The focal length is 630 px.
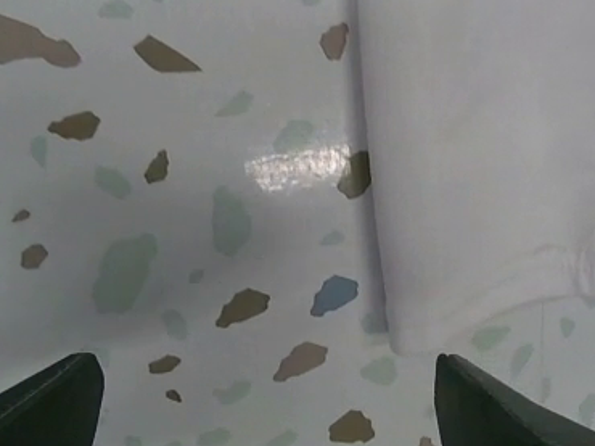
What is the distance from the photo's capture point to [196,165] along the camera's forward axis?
188 millimetres

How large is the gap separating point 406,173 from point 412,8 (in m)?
0.051

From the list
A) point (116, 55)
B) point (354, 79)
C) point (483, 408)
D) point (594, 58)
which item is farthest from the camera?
point (594, 58)

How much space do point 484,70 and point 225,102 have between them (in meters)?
0.087

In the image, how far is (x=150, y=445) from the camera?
209mm

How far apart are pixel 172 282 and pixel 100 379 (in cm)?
5.4

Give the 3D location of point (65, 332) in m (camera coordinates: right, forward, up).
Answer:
(-0.071, 0.189, -0.033)

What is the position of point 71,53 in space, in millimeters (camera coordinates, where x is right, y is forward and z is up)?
(-60, 170, 45)

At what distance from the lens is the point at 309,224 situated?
0.673ft

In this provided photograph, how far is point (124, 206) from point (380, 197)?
3.21 inches

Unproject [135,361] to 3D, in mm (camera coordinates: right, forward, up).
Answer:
(-52, 199, -44)

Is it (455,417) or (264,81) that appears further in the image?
(264,81)

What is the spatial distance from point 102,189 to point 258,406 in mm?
93

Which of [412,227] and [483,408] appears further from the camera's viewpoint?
[412,227]

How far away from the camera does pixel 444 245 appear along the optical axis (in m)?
0.219

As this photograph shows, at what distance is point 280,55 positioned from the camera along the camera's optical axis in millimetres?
187

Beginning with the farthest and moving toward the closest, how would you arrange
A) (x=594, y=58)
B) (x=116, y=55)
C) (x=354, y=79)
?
1. (x=594, y=58)
2. (x=354, y=79)
3. (x=116, y=55)

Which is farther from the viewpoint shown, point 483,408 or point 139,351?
point 139,351

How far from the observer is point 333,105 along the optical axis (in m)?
0.197

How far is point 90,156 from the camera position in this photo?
178mm

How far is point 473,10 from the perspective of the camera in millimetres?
202

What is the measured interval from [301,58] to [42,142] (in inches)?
3.06

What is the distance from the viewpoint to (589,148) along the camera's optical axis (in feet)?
0.760
